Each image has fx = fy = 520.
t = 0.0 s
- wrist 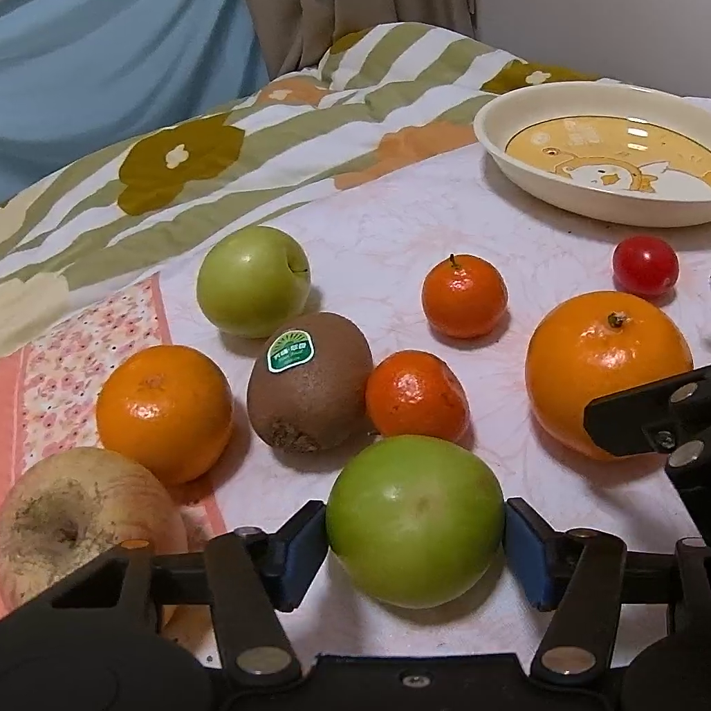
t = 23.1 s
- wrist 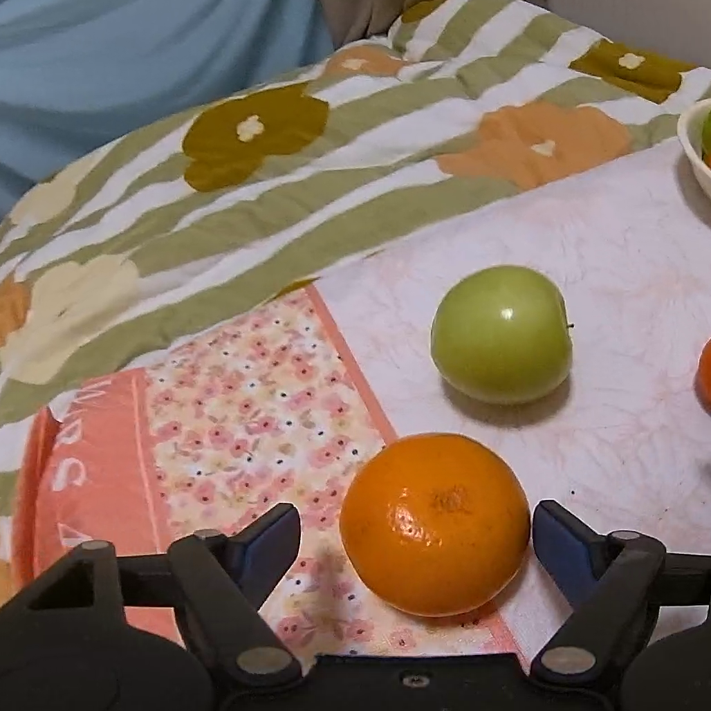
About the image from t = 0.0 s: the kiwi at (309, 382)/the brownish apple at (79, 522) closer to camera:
the brownish apple
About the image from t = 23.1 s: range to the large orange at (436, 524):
0.139m
